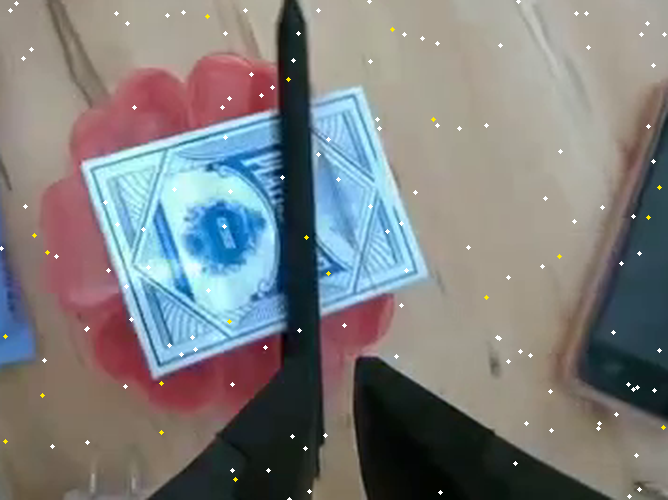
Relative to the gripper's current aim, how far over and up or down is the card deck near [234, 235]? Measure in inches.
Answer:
left 0.9 inches / up 0.1 inches
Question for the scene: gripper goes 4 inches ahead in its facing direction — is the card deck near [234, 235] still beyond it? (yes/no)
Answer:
no
